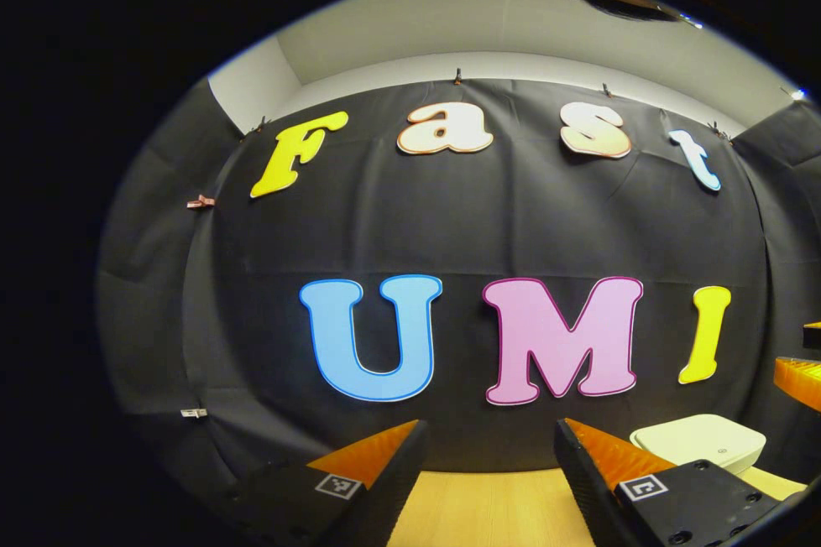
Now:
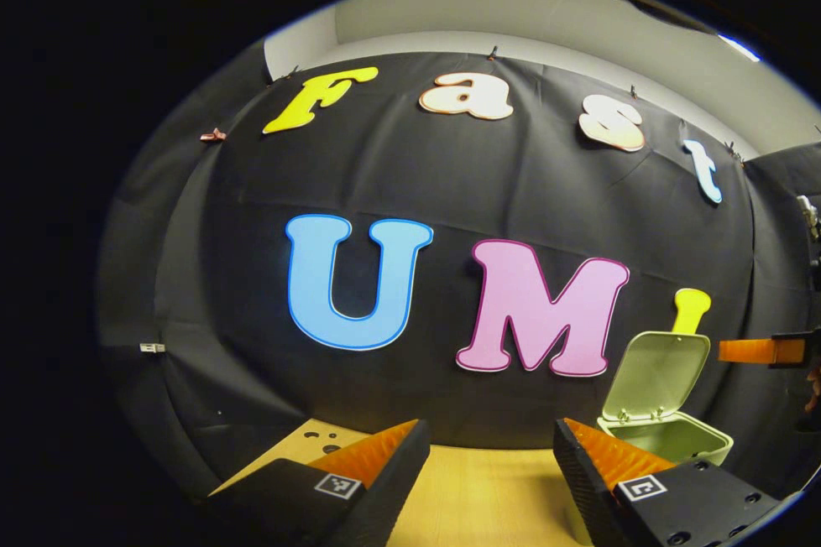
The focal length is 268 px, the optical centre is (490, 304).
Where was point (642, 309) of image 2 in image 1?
[663, 317]
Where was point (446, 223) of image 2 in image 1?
[452, 271]
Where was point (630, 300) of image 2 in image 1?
[648, 312]
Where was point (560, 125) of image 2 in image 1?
[543, 144]
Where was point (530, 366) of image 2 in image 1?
[558, 393]
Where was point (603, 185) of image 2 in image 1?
[600, 200]
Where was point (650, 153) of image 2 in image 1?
[638, 154]
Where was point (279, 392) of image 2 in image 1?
[326, 443]
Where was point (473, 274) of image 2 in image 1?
[487, 316]
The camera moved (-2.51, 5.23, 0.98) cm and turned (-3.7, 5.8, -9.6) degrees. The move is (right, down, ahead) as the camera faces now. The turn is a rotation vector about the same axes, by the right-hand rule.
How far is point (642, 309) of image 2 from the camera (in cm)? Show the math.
Same point in image 1: (663, 317)
Lens distortion: too large to triangulate
Depth ≈ 56.9 cm
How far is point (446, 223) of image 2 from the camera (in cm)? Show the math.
Same point in image 1: (452, 271)
Lens distortion: too large to triangulate
Depth ≈ 49.0 cm
